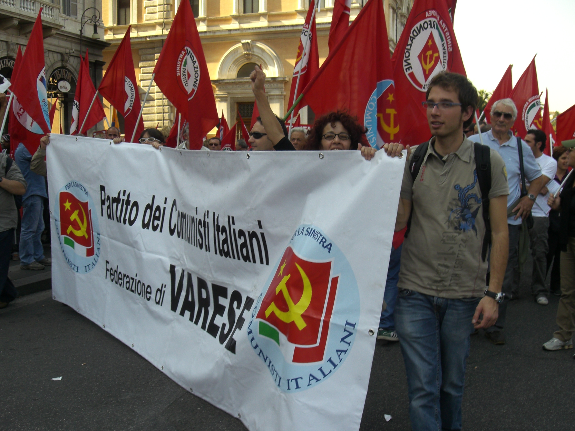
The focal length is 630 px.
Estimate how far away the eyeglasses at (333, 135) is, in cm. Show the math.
Edges: (322, 136), (350, 135)
True span ~ 13.9 cm
Span in the image = sqrt((350 - 322)**2 + (136 - 135)**2) = 28 px
Depth = focal length * true span / span in the image = 630 * 13.9 / 28 = 312.8 cm
